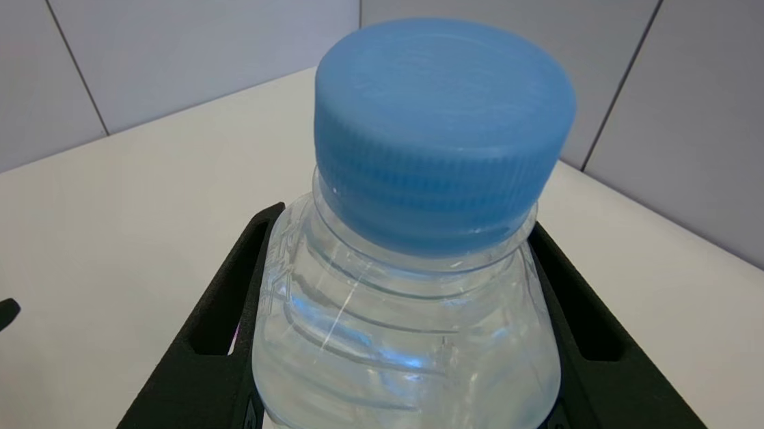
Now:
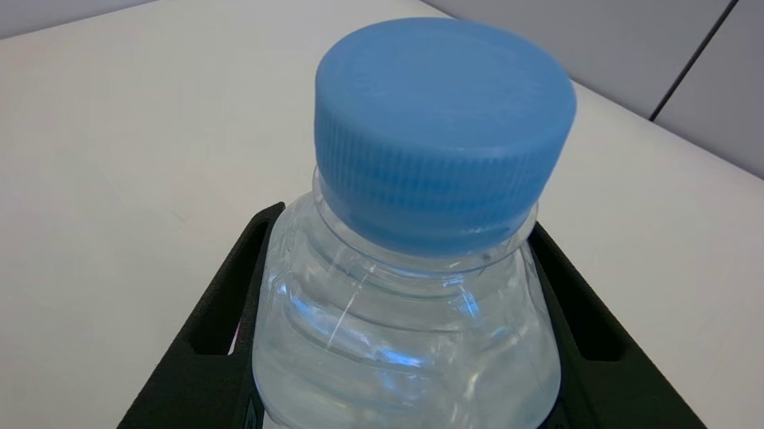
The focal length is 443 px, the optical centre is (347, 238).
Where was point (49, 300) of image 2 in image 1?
[190, 299]
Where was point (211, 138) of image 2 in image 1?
[278, 198]
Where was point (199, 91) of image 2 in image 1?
[268, 165]
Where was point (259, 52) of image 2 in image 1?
[307, 135]
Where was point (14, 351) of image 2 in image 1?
[175, 326]
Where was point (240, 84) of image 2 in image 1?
[296, 159]
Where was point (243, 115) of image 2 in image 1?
[298, 181]
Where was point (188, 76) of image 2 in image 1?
[260, 154]
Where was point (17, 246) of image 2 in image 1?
[166, 268]
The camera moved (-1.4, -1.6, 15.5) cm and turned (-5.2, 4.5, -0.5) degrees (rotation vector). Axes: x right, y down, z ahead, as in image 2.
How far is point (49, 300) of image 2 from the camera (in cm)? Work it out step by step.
Same point in image 1: (190, 299)
Lens distortion: small
Corrected for the turn = (190, 299) rotated by (5.2, -4.5, 0.5) degrees = (151, 258)
Disparity in x = 151 - 49 = 102 px
Pixels from centre = 151 - 347 = -196 px
Depth = (focal length · move right - pixels from centre · move ahead) / disparity = (443 · (-1.4) - (-196) · 15.5) / 102 = (-620.2 - (-3038)) / 102 = 2417.8 / 102 = 23.7 cm
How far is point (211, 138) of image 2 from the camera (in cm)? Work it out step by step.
Same point in image 1: (278, 198)
Lens distortion: small
Corrected for the turn = (278, 198) rotated by (5.2, -4.5, 0.5) degrees = (241, 155)
Disparity in x = 241 - 211 = 30 px
Pixels from centre = 241 - 347 = -106 px
Depth = (focal length · move right - pixels from centre · move ahead) / disparity = (443 · (-1.4) - (-106) · 15.5) / 30 = (-620.2 - (-1643)) / 30 = 1022.8 / 30 = 34.1 cm
